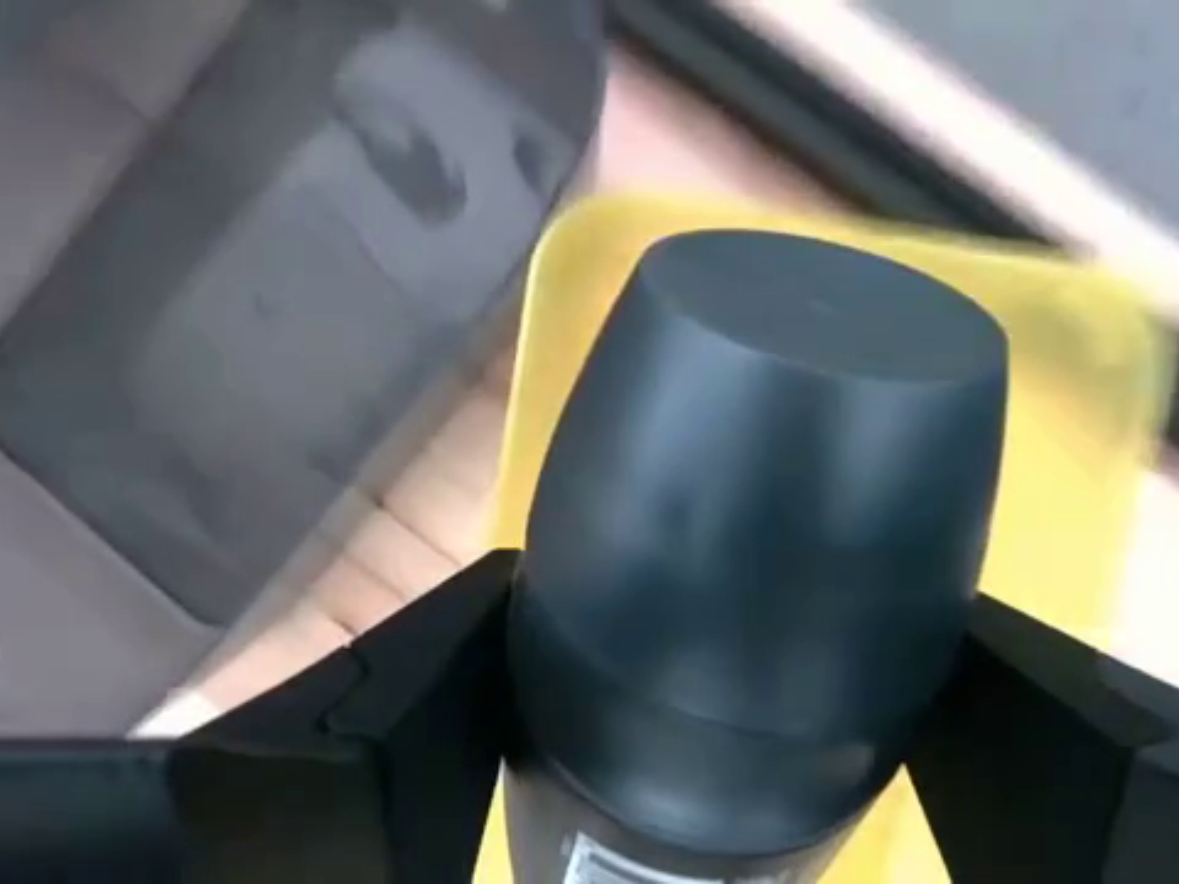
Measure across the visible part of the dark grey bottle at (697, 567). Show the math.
Real size ≈ 4.3 cm
Edges: (530, 532), (963, 623)
Size in the image = √((963 − 530)² + (623 − 532)²) = 442 px
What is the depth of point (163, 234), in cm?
23.4
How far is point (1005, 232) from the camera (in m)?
0.21
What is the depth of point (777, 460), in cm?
6.6
